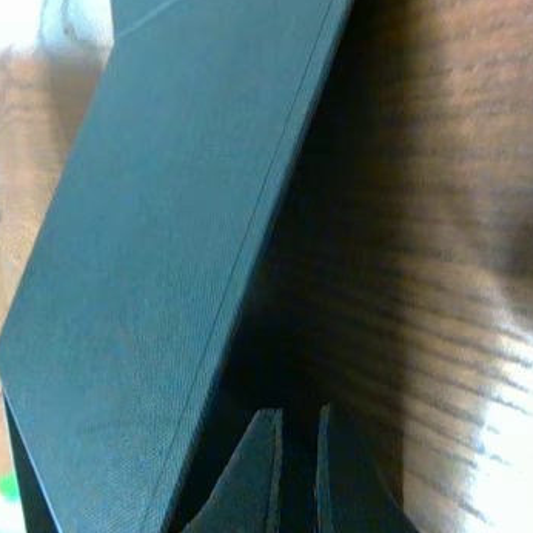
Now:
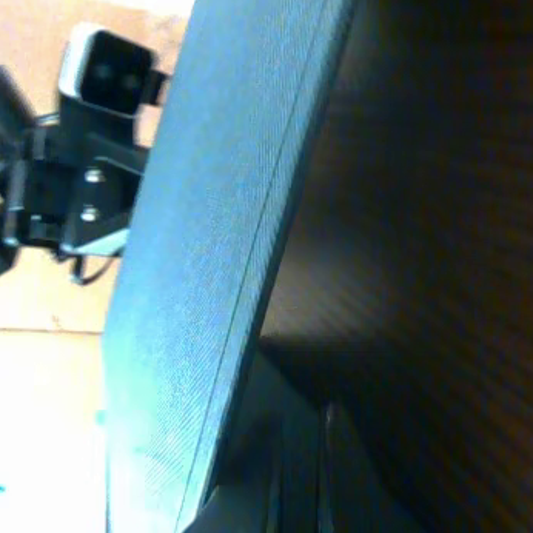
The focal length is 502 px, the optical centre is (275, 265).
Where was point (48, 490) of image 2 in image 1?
out of view
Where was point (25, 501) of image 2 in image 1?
out of view
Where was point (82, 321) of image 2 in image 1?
out of view
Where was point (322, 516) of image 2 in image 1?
on the gripper
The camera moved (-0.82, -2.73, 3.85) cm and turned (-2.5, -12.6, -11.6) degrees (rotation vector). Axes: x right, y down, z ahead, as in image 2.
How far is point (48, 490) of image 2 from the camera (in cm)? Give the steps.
In image 1: out of view, so can't triangulate
Depth ~ 106.1 cm
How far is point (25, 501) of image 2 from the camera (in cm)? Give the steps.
In image 1: out of view, so can't triangulate
Depth ~ 104.5 cm
